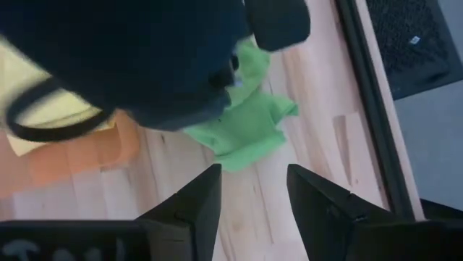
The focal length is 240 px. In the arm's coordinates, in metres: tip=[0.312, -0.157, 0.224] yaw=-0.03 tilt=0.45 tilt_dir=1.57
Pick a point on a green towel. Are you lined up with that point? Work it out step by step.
Green towel: at (241, 136)
Where the gripper would land: (242, 159)
Error right in the image ≈ -0.002 m
Error up in the image ≈ 0.032 m
Image right, in the arm's axes = (cos(yaw), sin(yaw)) = (cos(-0.03), sin(-0.03)) = (1.000, -0.030)
Image up, in the arm's axes = (-sin(yaw), cos(yaw)) = (0.030, 1.000)
Move = error right × image right + error up × image up = -0.002 × (1.000, -0.030) + 0.032 × (0.030, 1.000) = (-0.001, 0.032) m
Goal = tip + move = (0.312, -0.157) + (-0.001, 0.032) = (0.311, -0.125) m
Length of the move = √((-0.001)² + 0.032²) = 0.032 m
Lined up (within 0.02 m)? 0.032 ≥ 0.02, so no
